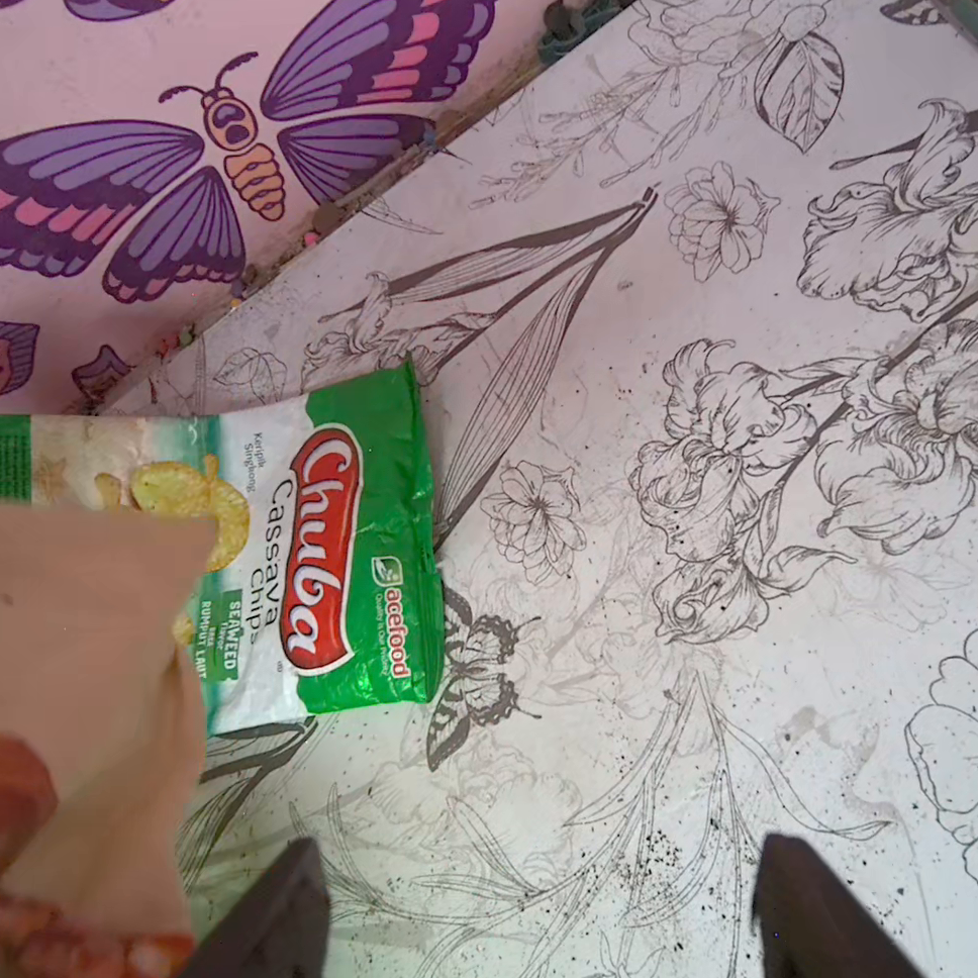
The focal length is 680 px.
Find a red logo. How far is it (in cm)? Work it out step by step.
Pixel: (316, 649)
Edge pixels: (314, 674), (328, 425)
Size in pixels = sqrt((328 - 314)^2 + (674 - 425)^2) = 249 px
Physical size ≈ 13.9 cm
Distance = focal length * physical size / size in pixels = 680 * 13.9 / 249 = 38.0 cm
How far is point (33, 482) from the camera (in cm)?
39.7
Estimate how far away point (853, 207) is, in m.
0.339
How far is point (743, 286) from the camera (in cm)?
35.1
